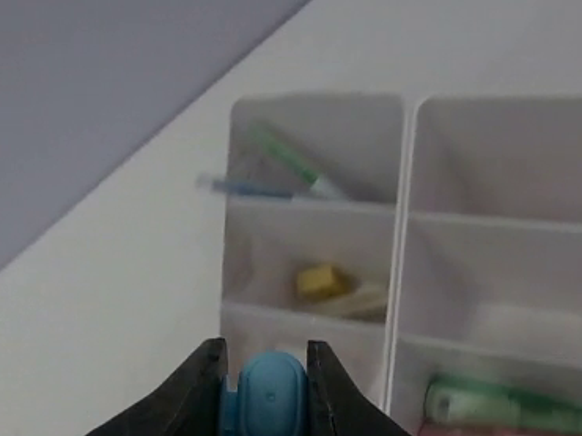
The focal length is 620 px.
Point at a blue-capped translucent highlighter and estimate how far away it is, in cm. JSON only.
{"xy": [263, 416], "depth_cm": 12.0}
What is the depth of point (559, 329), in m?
0.337
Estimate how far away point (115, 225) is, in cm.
50.1
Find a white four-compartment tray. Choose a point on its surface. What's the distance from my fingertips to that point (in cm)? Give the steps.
Where the fingertips would meet: at (264, 358), depth ~ 14.9 cm
White four-compartment tray: at (455, 177), depth ~ 31.0 cm
Ahead = object depth - fingertip depth = 31.0 - 14.9 = 16.1 cm
Right of the fingertips ~ 8.9 cm
Down from the fingertips ~ -7.0 cm
Straight-line distance = sqrt(ahead**2 + right**2 + down**2) = sqrt(16.1**2 + 8.9**2 + (-7.0)**2) = 19.7 cm
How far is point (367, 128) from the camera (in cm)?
30.1
